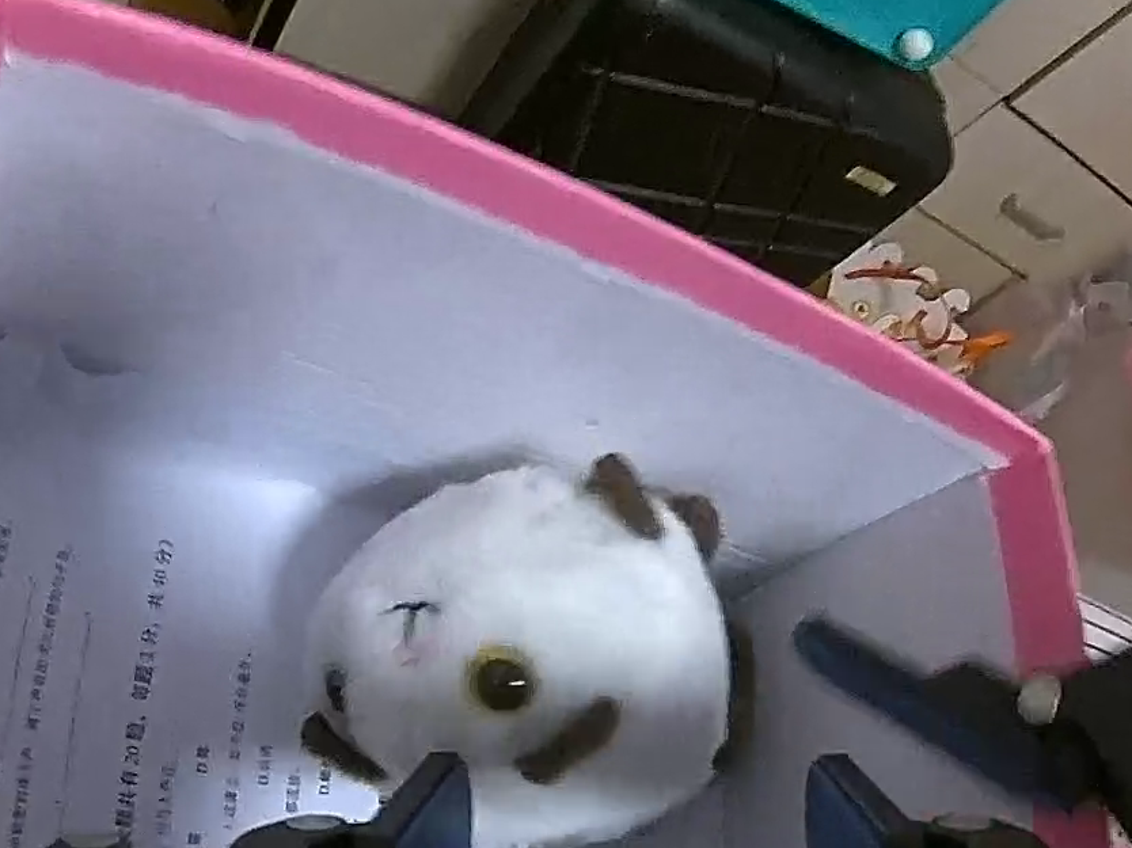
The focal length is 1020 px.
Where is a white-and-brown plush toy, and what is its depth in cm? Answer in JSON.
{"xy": [534, 624], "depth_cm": 15.4}
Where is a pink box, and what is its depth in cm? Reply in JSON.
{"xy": [141, 293], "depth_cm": 14.9}
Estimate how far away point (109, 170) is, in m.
0.124
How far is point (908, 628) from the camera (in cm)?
20.6
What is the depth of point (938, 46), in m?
0.692
